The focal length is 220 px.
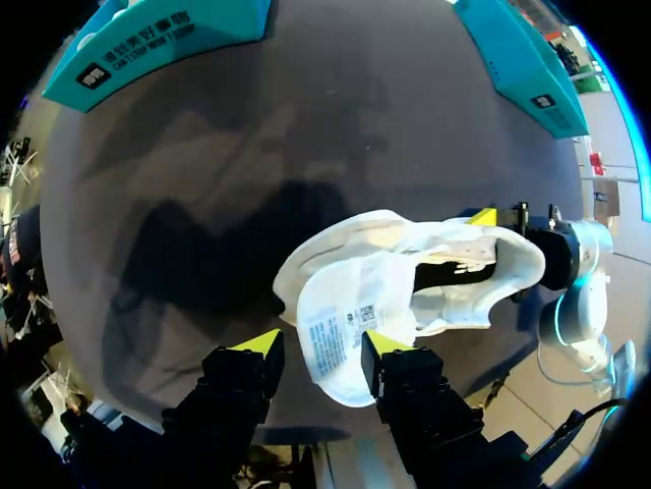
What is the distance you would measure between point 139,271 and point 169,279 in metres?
0.052

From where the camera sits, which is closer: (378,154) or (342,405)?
(378,154)

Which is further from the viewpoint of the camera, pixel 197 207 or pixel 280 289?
pixel 197 207

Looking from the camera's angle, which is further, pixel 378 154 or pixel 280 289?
pixel 378 154

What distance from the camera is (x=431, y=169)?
22.7 centimetres

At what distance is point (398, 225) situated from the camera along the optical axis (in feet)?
0.645

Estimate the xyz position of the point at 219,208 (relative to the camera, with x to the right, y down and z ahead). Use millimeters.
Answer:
(-109, -42, 204)

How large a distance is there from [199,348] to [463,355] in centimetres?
41.6

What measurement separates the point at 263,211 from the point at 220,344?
0.566 ft

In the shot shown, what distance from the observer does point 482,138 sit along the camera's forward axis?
9.04 inches

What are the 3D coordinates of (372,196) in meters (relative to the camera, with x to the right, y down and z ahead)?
(0.053, -0.057, 0.223)

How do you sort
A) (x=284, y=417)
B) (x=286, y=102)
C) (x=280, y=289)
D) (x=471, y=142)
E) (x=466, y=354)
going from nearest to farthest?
(x=280, y=289) → (x=286, y=102) → (x=471, y=142) → (x=284, y=417) → (x=466, y=354)

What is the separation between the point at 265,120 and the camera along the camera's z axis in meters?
0.194

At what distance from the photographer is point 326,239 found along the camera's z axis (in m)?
0.182

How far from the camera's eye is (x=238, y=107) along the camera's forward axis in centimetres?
18.7

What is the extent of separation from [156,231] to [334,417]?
368 millimetres

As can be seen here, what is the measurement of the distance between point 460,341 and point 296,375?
26.4 cm

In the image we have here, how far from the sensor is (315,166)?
0.210 m

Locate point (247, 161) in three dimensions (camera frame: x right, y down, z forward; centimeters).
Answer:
(-7.9, -9.0, 20.0)

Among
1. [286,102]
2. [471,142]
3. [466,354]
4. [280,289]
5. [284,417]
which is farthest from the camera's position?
[466,354]

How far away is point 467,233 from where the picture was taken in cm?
15.8

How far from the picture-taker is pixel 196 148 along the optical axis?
0.188m

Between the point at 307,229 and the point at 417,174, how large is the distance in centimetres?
14.4
